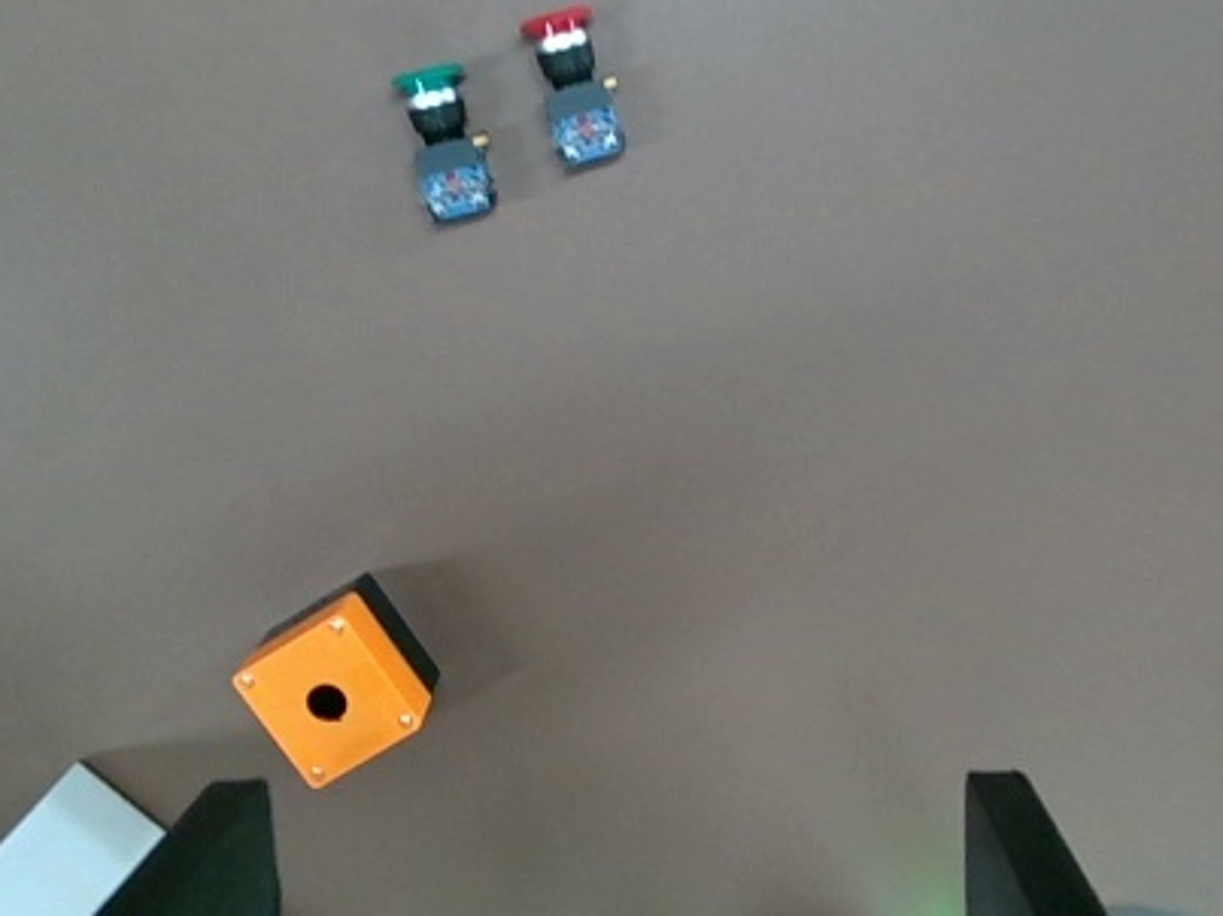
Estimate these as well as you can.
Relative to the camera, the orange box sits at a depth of 0.625 m.
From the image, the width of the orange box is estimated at 0.090 m.
